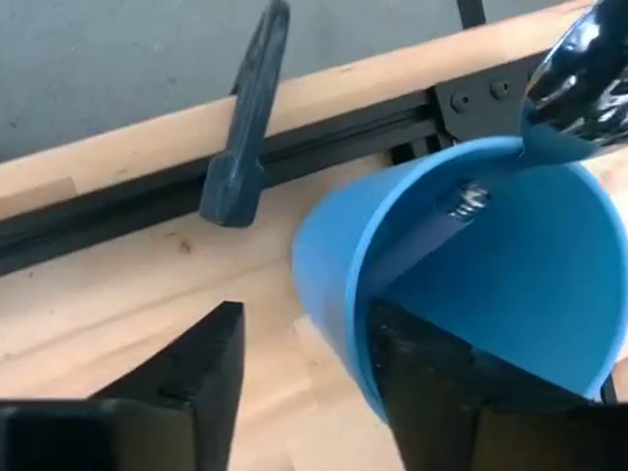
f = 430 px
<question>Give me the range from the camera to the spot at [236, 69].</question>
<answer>Around 0.981 m</answer>
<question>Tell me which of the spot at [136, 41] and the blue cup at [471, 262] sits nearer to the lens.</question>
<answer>The blue cup at [471, 262]</answer>
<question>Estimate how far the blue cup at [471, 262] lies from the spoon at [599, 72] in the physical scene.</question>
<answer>Around 0.083 m</answer>
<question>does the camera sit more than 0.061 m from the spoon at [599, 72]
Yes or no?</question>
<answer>Yes</answer>
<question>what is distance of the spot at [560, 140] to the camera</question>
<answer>Around 0.090 m</answer>
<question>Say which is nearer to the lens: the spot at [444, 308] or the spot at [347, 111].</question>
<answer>The spot at [444, 308]</answer>
